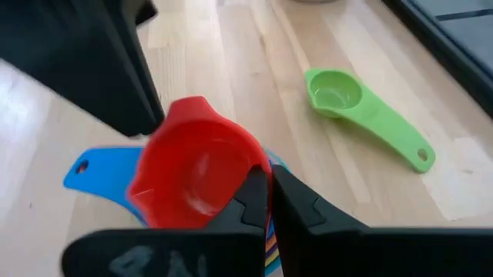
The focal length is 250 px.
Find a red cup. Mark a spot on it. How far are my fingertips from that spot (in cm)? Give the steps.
Where the fingertips would meet: pixel (269, 180), depth ≈ 10.9 cm
Red cup: pixel (196, 166), depth ≈ 12.8 cm
Forward = object depth − fingertip depth = 12.8 − 10.9 = 1.9 cm
Right of the fingertips ≈ -3.5 cm
Down from the fingertips ≈ -0.4 cm
Distance = √(forward² + right² + down²) = √(1.9² + (-3.5)² + (-0.4)²) = 4.0 cm
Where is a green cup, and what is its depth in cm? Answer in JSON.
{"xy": [362, 115], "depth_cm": 21.7}
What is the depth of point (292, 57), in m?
0.29
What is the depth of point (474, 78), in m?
0.25
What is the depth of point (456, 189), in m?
0.20
